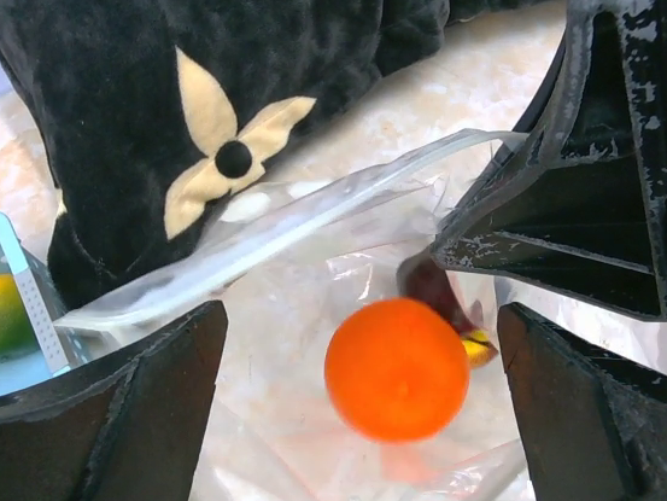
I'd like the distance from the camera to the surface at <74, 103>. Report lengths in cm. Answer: I'd estimate 30 centimeters.
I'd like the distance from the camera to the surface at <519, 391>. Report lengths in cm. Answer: I'd estimate 13 centimeters.
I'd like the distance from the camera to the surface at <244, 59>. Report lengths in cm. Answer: I'd estimate 34 centimeters.
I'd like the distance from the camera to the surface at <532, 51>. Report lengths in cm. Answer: I'd estimate 49 centimeters.
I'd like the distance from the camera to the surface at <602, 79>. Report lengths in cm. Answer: I'd estimate 10 centimeters.
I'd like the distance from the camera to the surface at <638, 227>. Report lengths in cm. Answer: I'd estimate 12 centimeters.
